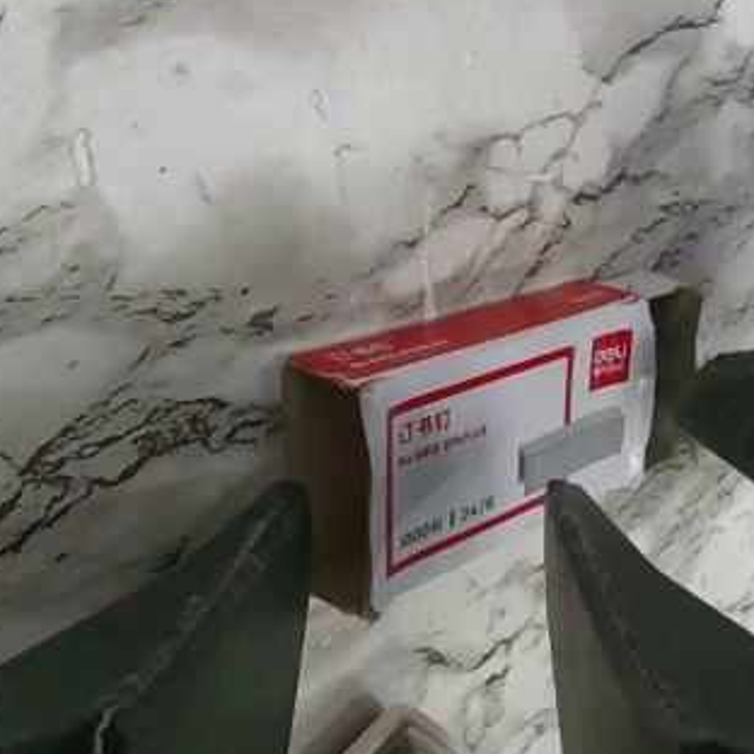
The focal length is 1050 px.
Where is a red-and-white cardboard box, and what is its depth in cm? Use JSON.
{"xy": [455, 409], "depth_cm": 15.6}
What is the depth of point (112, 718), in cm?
6.8
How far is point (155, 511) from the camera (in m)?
0.142
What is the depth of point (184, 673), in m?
0.082
